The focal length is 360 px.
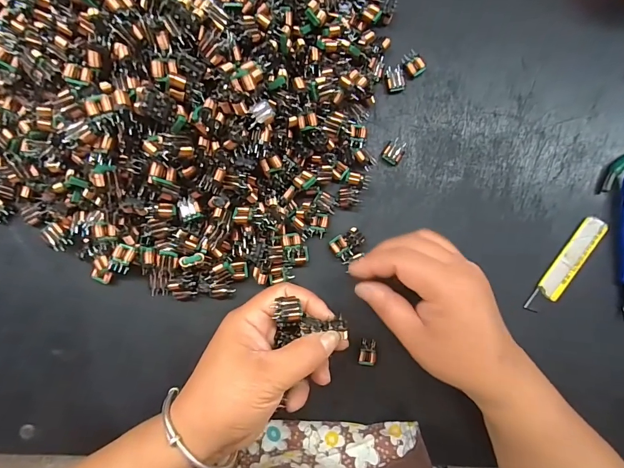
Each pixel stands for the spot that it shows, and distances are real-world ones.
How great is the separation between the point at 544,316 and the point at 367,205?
0.585 feet

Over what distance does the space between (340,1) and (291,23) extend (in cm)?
5.3

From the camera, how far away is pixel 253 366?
8.50 inches

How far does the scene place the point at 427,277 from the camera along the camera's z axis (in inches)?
8.59

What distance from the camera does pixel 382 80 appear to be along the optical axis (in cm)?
30.0

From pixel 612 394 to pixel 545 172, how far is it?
0.648 feet

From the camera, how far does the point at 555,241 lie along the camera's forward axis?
29.6 centimetres

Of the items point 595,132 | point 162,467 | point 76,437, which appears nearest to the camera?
point 162,467

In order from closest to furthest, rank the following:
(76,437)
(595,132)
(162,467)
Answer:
(162,467) < (76,437) < (595,132)

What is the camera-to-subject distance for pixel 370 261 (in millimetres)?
243

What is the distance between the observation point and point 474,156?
0.986ft

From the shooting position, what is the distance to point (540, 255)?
11.61 inches

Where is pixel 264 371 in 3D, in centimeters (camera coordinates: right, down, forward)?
(-2.7, 8.1, 21.4)

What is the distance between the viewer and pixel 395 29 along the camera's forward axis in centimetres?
30.5

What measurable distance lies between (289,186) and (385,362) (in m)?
0.170

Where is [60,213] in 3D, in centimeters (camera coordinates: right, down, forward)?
(-18.6, -1.6, 28.2)

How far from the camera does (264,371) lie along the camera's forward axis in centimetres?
21.4

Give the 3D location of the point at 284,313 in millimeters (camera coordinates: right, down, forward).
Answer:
(-17, 51, 234)

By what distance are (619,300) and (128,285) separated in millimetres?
408

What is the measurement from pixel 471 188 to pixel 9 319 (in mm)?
382

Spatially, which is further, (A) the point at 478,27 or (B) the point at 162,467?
(A) the point at 478,27

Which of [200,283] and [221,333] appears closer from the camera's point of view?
[221,333]
